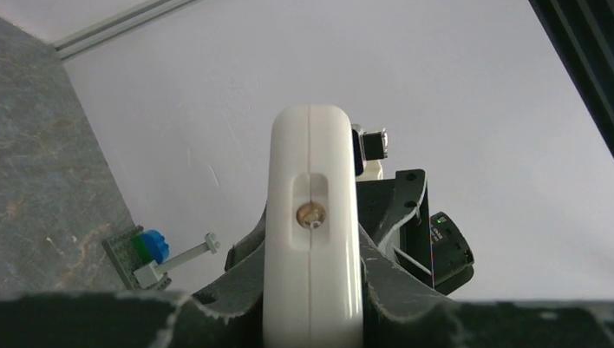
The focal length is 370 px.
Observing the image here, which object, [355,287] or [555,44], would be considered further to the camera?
[555,44]

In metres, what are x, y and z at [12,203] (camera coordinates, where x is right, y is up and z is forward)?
(-0.351, -0.035, 0.457)

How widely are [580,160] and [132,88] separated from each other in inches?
37.10

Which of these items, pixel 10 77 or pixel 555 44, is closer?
pixel 10 77

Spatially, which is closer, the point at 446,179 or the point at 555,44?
the point at 446,179

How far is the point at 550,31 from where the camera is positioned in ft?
7.061

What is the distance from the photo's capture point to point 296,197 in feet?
0.244

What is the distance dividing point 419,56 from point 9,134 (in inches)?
27.95

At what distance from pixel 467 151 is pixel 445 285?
19.32 inches

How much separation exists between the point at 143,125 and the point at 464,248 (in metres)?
0.678

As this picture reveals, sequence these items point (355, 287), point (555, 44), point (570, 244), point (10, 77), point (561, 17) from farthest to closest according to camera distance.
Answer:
point (555, 44), point (561, 17), point (570, 244), point (10, 77), point (355, 287)

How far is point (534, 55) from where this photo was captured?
768 millimetres

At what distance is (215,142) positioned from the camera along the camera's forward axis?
773 millimetres

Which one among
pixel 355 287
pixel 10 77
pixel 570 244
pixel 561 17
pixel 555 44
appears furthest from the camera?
pixel 555 44

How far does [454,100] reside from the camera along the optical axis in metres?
0.765

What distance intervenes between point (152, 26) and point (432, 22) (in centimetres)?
58.9

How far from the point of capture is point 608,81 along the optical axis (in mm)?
1960

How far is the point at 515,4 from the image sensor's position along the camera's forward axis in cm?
77.8

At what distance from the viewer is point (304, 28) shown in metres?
0.789

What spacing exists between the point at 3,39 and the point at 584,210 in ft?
3.571

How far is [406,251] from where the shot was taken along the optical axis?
9.70 inches

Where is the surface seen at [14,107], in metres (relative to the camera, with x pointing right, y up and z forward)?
(-0.413, 0.094, 0.543)

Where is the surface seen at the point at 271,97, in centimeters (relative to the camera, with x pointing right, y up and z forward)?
(-7.2, 15.7, 77.9)
